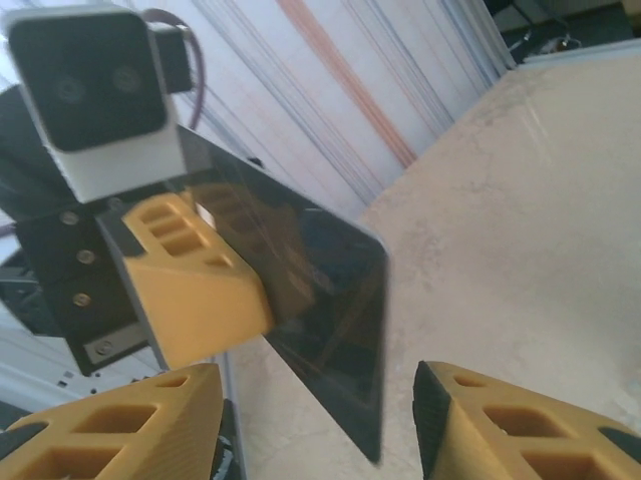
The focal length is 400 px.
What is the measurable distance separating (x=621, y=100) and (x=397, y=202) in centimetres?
31.4

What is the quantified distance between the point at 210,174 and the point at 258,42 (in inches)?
24.34

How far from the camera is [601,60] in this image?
0.547m

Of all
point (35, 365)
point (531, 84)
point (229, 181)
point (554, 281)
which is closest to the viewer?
point (229, 181)

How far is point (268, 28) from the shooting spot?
0.638 meters

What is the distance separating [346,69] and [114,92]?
0.622 meters

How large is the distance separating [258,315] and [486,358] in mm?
314

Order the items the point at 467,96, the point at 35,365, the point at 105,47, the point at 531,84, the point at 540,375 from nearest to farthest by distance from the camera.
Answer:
1. the point at 105,47
2. the point at 540,375
3. the point at 35,365
4. the point at 531,84
5. the point at 467,96

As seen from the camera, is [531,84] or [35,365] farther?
[531,84]

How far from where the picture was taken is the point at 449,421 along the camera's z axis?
72 millimetres

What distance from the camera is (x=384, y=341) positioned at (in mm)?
64

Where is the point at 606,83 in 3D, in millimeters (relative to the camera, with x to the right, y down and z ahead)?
(366, -200, 503)

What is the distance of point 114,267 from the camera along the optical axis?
14.9cm

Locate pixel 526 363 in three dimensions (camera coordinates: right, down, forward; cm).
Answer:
(16.9, 10.1, 32.4)

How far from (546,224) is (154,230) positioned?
40.8 centimetres

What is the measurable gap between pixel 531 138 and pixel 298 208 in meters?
0.559

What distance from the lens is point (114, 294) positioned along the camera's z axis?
152 millimetres

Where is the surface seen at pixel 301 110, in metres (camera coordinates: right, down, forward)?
(-0.034, -0.228, 0.695)

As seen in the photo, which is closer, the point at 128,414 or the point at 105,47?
the point at 128,414

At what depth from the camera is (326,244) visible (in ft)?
0.218

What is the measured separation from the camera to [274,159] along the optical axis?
709mm

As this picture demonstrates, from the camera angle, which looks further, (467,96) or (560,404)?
(467,96)

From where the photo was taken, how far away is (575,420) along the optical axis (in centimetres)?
6.5
